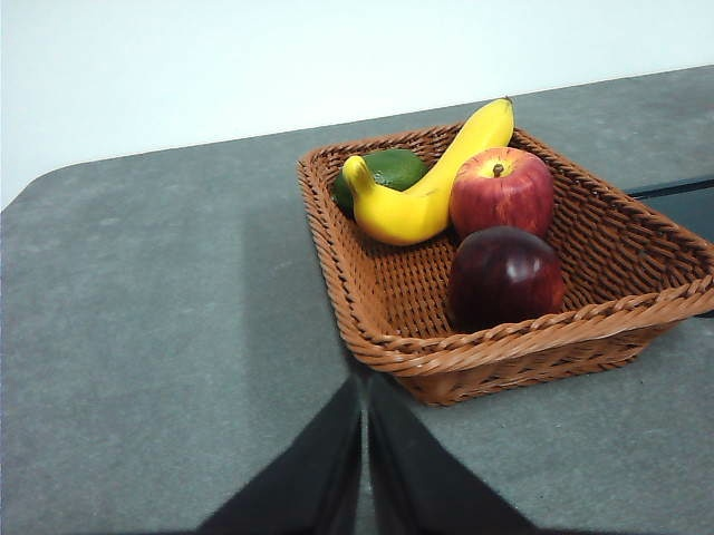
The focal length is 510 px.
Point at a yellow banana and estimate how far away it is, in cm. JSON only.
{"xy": [430, 183], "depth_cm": 38.6}
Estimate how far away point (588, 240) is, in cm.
33.0
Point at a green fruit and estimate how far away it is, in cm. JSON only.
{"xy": [386, 168], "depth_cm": 40.8}
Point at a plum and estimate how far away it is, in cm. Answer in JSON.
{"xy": [505, 278], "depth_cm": 26.1}
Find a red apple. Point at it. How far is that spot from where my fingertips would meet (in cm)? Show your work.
Where the fingertips would meet: pixel (369, 389), depth: about 12.3 cm
Red apple: pixel (501, 190), depth: about 32.4 cm
Ahead = object depth - fingertip depth = 32.4 - 12.3 = 20.1 cm
Right of the fingertips: about 8.6 cm
Down from the fingertips: about -8.0 cm
Total distance = sqrt(ahead^2 + right^2 + down^2) = sqrt(20.1^2 + 8.6^2 + (-8.0)^2) = 23.3 cm
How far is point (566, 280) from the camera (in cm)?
33.9
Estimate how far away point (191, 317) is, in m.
0.359
